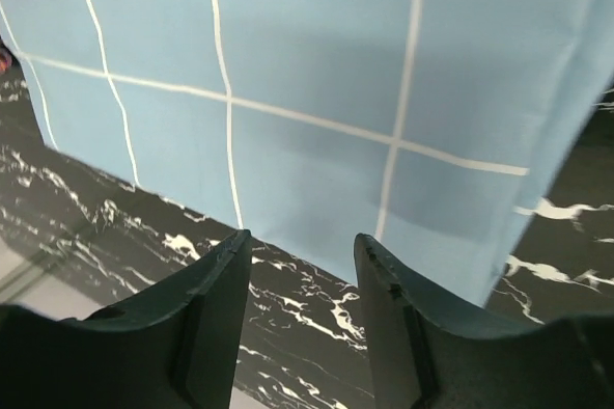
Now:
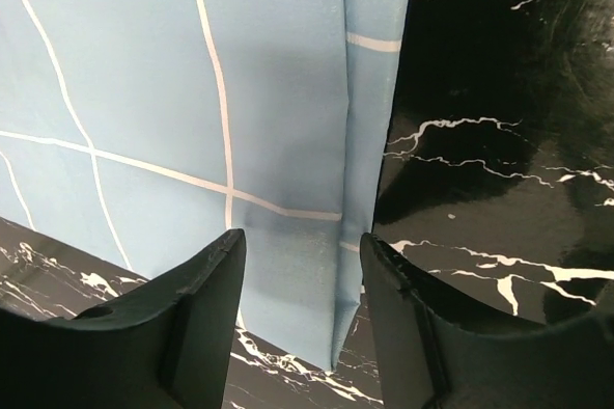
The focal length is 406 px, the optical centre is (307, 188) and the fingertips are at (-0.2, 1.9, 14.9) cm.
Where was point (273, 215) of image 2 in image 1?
[445, 167]
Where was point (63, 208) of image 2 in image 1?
[177, 159]
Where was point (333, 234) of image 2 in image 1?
[513, 189]
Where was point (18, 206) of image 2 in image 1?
[124, 156]
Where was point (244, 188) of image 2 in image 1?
[414, 138]
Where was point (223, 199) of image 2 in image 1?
[385, 151]
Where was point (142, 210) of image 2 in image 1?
[274, 163]
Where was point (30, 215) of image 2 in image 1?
[136, 166]
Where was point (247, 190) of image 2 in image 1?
[418, 141]
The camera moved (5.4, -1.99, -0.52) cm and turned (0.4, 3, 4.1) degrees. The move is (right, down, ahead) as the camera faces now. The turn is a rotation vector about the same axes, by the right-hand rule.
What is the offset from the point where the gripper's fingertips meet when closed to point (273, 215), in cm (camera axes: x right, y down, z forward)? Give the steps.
Match in image 1: (445, 167)
Lens distortion: small
Without the rotation = (445, 167) rotated by (-0.4, -3, -4.1) degrees = (420, 161)
Parallax in x = 420 - 273 = 147 px
Pixels from centre = 420 - 307 = 113 px
Depth = (focal length * move right - pixels from centre * move ahead) / parallax = (406 * 5.4 - 113 * (-0.52)) / 147 = (2192.4 - (-58.76)) / 147 = 2251.16 / 147 = 15.3 cm
Right of the camera = (x - centre x) * depth / focal length = (273 - 307) * 15.3 / 406 = -1.3 cm
Down from the camera = (y - centre y) * depth / focal length = (215 - 188) * 15.3 / 406 = 1.0 cm
From the fingertips = (right, down, depth) - fingertips = (-1.3, 1.0, 15.3) - (-0.2, 1.9, 14.9) = (-1.1, -0.9, 0.4) cm
Between the fingers? maybe
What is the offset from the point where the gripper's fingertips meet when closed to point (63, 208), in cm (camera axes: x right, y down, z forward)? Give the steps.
Match in image 1: (177, 159)
Lens distortion: small
Without the rotation = (177, 159) rotated by (-0.4, -3, -4.1) degrees = (152, 172)
Parallax in x = 152 - 63 = 89 px
Pixels from centre = 152 - 307 = -155 px
Depth = (focal length * move right - pixels from centre * move ahead) / parallax = (406 * 5.4 - (-155) * (-0.52)) / 89 = (2192.4 - 80.6) / 89 = 2111.8 / 89 = 23.7 cm
Right of the camera ≈ -14.4 cm
Down from the camera ≈ 1.2 cm
From the fingertips = (right, down, depth) - fingertips = (-14.4, 1.2, 23.7) - (-0.2, 1.9, 14.9) = (-14.2, -0.7, 8.8) cm
Between the fingers? no
